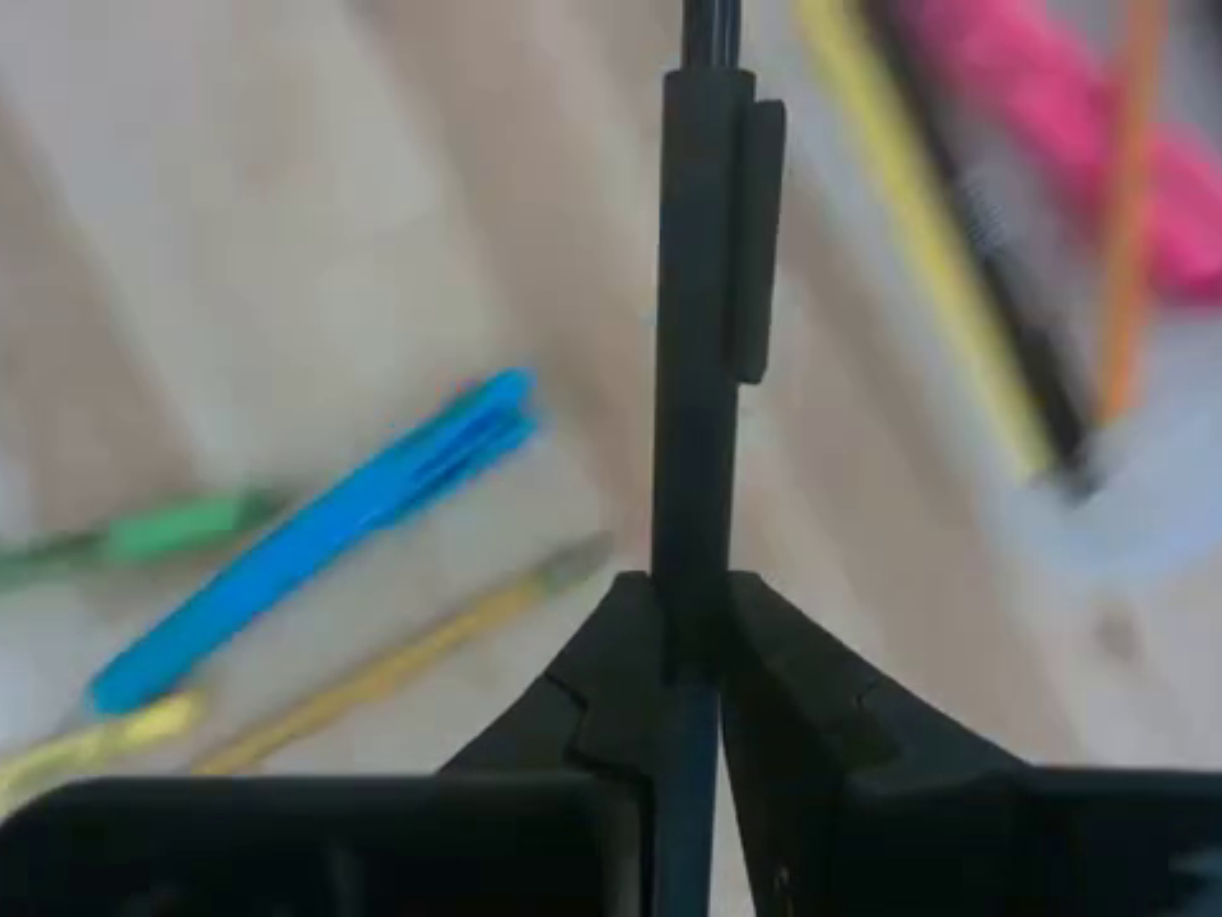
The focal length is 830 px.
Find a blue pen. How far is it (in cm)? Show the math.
Pixel: (482, 429)
Endpoints: (87, 702), (531, 391)
Apparent size = √((531 - 87)² + (702 - 391)²) = 542 px
Physical size ≈ 13.6 cm
Depth = focal length × physical size / apparent size = 830 × 13.6 / 542 = 20.8 cm
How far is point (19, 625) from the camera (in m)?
0.215
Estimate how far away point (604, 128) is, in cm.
20.3
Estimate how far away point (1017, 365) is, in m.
0.190
